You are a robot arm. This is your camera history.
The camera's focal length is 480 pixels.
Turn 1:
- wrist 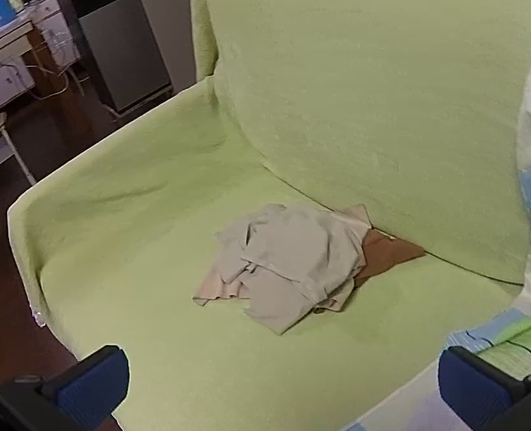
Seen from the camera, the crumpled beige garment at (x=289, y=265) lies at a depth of 78.8 cm.
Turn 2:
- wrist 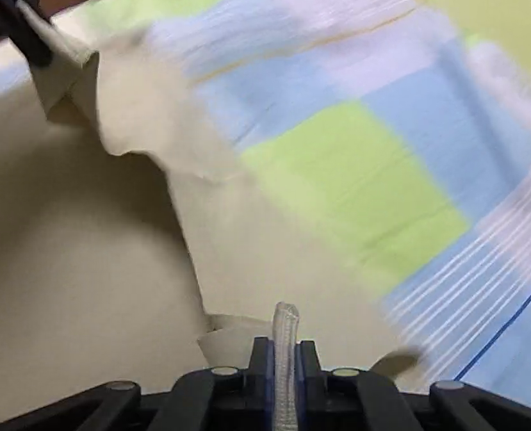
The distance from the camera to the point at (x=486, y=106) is 40.6 cm.
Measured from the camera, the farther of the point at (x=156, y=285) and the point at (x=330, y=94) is the point at (x=330, y=94).
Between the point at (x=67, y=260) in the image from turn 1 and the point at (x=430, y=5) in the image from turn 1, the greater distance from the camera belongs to the point at (x=67, y=260) in the image from turn 1.
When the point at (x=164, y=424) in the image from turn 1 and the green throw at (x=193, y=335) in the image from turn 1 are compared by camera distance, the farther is the green throw at (x=193, y=335) in the image from turn 1.
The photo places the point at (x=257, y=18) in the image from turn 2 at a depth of 41.0 cm.
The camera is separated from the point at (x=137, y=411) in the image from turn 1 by 65.2 cm.
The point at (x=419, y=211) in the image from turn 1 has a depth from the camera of 71.6 cm.
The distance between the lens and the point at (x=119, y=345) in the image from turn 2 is 23.7 cm.
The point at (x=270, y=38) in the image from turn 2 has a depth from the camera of 40.0 cm.
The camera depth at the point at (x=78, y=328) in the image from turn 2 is 23.7 cm.
